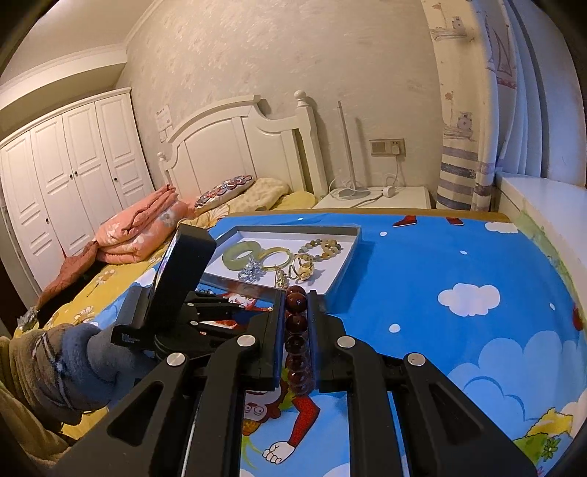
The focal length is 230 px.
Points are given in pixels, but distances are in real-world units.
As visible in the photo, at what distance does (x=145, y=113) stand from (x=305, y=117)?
1.838 meters

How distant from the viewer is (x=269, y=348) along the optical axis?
0.073m

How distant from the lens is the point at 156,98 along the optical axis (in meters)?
1.473

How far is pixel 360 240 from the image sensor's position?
36.7cm

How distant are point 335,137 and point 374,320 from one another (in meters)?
1.055

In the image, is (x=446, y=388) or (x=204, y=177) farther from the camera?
(x=204, y=177)

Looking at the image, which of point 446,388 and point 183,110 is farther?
point 183,110

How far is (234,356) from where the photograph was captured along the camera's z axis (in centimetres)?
6.4

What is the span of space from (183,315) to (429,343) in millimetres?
241

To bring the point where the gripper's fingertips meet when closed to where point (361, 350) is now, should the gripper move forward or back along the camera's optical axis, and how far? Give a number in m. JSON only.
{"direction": "back", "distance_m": 0.062}

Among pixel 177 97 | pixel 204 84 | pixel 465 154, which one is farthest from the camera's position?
pixel 177 97

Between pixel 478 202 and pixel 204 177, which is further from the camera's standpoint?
pixel 204 177

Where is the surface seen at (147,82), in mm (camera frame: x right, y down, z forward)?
(-1448, -1565, 1426)

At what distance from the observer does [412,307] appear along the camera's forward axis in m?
0.233

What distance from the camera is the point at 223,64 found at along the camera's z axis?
1080 millimetres

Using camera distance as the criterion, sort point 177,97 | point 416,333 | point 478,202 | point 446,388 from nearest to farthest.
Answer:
point 446,388, point 416,333, point 478,202, point 177,97

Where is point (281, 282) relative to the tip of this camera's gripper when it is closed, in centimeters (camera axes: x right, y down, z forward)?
(-2.2, 2.2, 20.0)

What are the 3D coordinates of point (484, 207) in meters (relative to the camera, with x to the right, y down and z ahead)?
(0.486, -0.091, 0.425)

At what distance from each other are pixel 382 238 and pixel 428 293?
0.506ft

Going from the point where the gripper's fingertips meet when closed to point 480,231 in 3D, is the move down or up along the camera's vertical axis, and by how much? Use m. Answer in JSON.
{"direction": "up", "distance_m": 0.058}

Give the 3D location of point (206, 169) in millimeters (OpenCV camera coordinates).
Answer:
(-676, -553, 1555)

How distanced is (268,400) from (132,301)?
155 mm

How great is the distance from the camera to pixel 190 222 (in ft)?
3.848

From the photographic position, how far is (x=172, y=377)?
0.051 meters

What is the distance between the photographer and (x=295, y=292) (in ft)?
0.373

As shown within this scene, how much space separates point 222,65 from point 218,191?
893mm

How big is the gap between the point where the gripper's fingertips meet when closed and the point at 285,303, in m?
0.023
